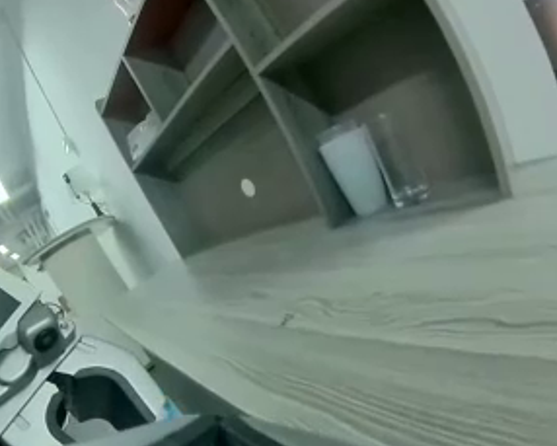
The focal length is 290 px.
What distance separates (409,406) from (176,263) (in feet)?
2.845

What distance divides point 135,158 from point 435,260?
0.861 metres

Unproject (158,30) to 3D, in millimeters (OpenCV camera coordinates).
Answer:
(-258, -461, 603)

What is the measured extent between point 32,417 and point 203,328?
23.2 cm

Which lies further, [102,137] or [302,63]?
[102,137]

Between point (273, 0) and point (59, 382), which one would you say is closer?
point (59, 382)

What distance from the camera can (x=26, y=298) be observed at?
0.144 metres

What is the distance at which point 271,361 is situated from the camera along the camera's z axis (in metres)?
0.221

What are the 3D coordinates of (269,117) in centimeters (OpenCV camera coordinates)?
(-1.5, -22.5, 62.7)

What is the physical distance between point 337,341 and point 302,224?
1.336 ft

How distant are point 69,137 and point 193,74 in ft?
4.596

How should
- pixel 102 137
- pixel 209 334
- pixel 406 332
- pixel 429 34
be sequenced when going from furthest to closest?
pixel 102 137 → pixel 429 34 → pixel 209 334 → pixel 406 332

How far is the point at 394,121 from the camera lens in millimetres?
470

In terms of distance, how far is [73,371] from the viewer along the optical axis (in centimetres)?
15.2

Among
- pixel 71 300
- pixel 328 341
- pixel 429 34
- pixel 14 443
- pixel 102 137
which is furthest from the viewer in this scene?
pixel 102 137

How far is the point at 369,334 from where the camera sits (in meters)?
0.204

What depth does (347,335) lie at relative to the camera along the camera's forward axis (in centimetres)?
21.2

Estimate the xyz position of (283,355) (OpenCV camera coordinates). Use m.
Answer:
(0.006, 0.106, 0.223)

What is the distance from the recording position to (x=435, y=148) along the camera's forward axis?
44.5 centimetres

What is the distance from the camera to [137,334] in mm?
423

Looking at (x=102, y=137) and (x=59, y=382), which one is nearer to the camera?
(x=59, y=382)

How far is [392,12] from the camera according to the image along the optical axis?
39.3cm

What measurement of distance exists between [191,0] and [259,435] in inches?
30.00
